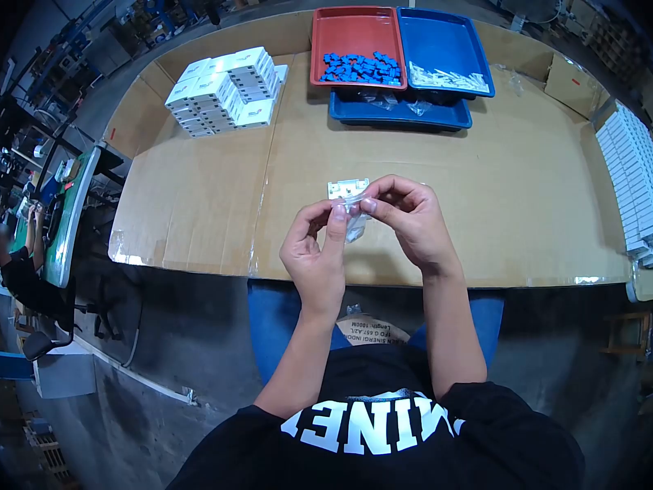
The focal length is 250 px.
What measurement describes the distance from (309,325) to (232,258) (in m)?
0.311

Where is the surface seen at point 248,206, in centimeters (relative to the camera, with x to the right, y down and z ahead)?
(-17.9, -9.1, 56.0)

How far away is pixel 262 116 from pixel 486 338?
78.6cm

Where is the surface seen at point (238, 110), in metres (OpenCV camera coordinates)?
(-0.250, -0.386, 0.615)

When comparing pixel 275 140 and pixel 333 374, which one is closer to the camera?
pixel 333 374

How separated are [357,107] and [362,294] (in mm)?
790

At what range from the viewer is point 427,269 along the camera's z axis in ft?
1.037

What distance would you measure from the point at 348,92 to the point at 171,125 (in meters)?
0.607

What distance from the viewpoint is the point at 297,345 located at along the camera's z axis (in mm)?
310

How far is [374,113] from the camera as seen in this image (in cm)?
55.9

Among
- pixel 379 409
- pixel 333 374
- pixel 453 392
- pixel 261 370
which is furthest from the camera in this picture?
pixel 261 370

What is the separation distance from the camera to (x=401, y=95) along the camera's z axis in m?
0.575

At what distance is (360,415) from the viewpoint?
0.286 metres

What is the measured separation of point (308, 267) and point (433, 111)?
548 mm

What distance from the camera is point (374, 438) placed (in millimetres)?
259

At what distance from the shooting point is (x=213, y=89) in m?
0.473

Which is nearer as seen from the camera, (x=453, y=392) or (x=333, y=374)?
(x=453, y=392)

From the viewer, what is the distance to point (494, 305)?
19.20 inches

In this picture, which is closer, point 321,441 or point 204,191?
point 321,441

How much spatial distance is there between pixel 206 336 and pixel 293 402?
1149 millimetres

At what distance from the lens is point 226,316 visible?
1226 millimetres

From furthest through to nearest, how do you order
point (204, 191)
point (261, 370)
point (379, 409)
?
point (204, 191) → point (261, 370) → point (379, 409)

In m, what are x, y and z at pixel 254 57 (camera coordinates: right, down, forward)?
(-0.177, -0.466, 0.478)
